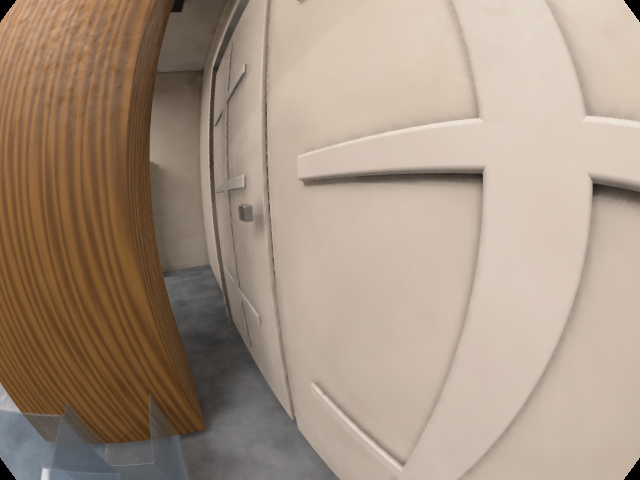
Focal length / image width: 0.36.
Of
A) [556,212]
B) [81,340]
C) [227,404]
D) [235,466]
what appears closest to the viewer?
[556,212]

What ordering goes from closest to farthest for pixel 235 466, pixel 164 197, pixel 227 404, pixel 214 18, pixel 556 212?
pixel 556 212
pixel 235 466
pixel 227 404
pixel 214 18
pixel 164 197

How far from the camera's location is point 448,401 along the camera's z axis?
19.9cm

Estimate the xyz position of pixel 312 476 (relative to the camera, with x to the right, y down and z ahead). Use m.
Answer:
(-0.031, 0.977, 0.608)

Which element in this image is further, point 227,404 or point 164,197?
point 164,197

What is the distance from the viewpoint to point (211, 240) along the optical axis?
8.595ft

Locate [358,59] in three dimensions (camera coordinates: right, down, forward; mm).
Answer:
(55, -256, 259)

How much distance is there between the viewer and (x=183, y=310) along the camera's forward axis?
200.4 centimetres

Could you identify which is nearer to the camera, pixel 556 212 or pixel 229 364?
pixel 556 212

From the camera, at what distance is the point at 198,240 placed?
3.346 m

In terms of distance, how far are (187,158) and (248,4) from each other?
9.590 feet

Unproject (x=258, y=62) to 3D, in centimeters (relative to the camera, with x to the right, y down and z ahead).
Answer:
(-19.6, -56.7, 57.7)

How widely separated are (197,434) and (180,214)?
10.264 feet

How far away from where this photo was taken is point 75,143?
0.394 m

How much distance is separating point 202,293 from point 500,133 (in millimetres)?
2822

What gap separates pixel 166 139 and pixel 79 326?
3.294 meters

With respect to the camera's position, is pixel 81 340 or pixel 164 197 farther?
pixel 164 197

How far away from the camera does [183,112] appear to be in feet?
9.236

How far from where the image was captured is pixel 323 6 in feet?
0.931

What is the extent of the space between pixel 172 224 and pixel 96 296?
3009 millimetres

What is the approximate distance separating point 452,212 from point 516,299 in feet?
0.339

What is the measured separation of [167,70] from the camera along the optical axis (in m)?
2.432

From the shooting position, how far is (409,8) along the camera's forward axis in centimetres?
16.6
